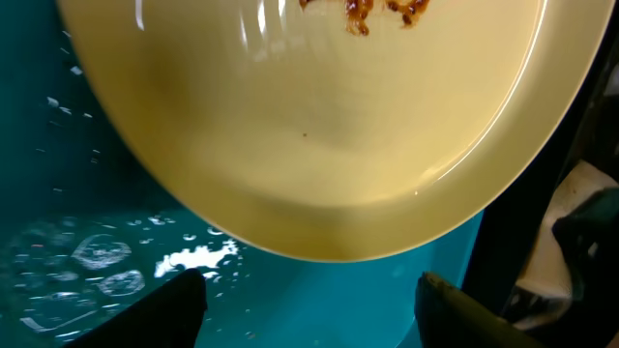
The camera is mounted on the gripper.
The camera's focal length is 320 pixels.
Give me the depth of pixel (191, 261). Report lengths in metres. Just the number.
0.125
Give me the depth of pixel (431, 255). Report lengths in metres. Just the number.
0.188
Give me the depth of pixel (61, 158). Report lengths in metres. Just the number.
0.096
Give me the depth of pixel (419, 204). Report lengths in metres. Just the number.
0.143
Give me the depth of pixel (127, 220). Report lengths in metres. Just the number.
0.110
Give me the depth of pixel (121, 324). Report lengths in metres. Just the number.
0.061
Give me the range from the camera to pixel (195, 327). Report lengths in metres. Just the number.
0.090
